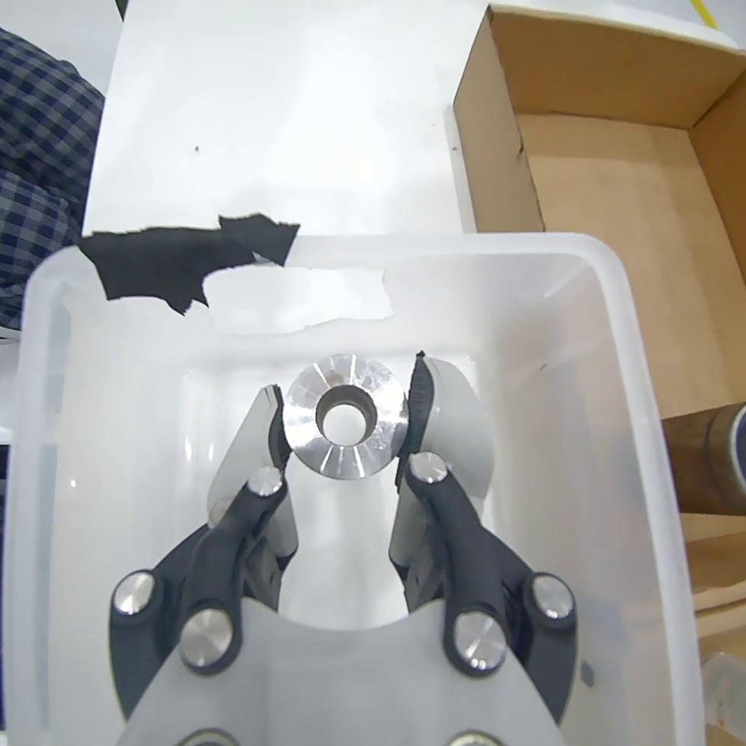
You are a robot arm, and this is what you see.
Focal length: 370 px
(1) Grasp planning: width of the silver metal cylinder seen at (353,381)?
Solution: roughly 1.5 inches
(2) How far into the scene is the silver metal cylinder seen at (353,381), counting from the camera?
Solution: roughly 4.6 inches
